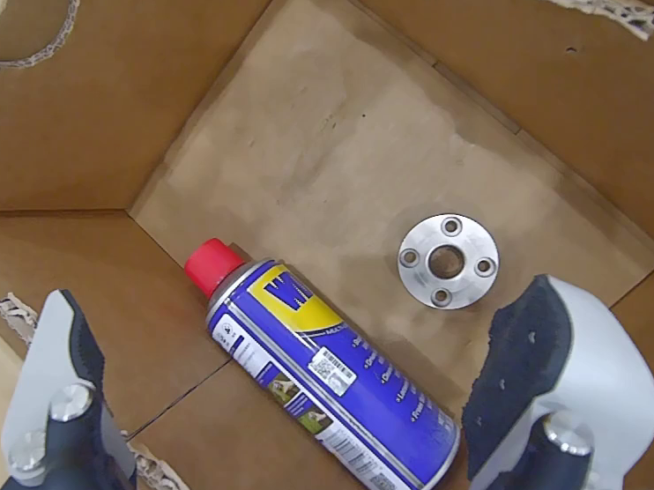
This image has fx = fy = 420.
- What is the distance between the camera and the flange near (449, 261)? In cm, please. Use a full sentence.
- The camera sees the flange near (449, 261) at a depth of 25.0 cm.
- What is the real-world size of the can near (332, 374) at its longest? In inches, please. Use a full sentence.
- The longest visible dimension of the can near (332, 374) is 7.8 in.
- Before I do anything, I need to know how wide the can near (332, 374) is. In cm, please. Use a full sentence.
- The width of the can near (332, 374) is 6.3 cm.
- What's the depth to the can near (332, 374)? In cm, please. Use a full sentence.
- The can near (332, 374) lies at roughly 23.8 cm from the camera.
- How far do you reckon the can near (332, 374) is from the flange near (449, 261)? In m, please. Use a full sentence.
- The actual distance between the can near (332, 374) and the flange near (449, 261) is close to 0.097 m.
